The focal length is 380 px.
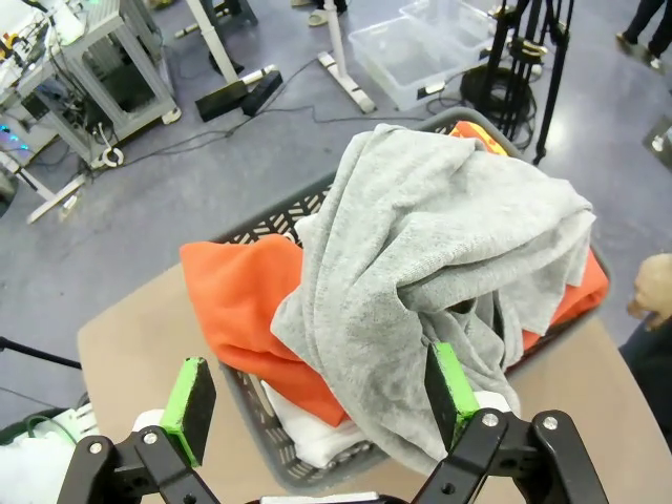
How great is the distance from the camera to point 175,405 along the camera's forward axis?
0.105m

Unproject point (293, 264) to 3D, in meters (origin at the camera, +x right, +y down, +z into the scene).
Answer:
(-0.030, 0.001, 0.276)

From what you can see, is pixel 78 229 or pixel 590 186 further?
pixel 78 229

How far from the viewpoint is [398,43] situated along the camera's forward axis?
1.798 meters

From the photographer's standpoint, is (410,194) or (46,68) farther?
(46,68)

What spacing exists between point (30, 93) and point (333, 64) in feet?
4.981

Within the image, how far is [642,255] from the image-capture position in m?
1.193

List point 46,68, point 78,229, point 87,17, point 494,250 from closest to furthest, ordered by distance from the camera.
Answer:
point 494,250
point 46,68
point 87,17
point 78,229

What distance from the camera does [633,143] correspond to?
138.7 centimetres

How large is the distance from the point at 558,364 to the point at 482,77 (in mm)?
1672

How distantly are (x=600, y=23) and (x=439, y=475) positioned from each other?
2.948 m

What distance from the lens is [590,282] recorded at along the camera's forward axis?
0.213 m

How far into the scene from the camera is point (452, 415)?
10.4 cm

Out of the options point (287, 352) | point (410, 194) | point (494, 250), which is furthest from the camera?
point (287, 352)

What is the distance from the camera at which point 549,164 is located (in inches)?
55.65

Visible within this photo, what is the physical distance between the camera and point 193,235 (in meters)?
1.532

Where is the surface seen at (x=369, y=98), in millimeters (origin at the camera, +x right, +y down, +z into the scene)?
(154, -755, 1652)

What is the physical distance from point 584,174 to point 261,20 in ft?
6.948

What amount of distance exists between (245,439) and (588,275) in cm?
35.5

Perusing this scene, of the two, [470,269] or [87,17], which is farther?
[87,17]

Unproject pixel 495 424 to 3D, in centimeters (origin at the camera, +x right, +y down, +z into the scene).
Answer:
(4.3, 4.4, 9.1)

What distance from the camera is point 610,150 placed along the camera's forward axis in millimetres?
1394

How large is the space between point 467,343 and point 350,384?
0.194ft
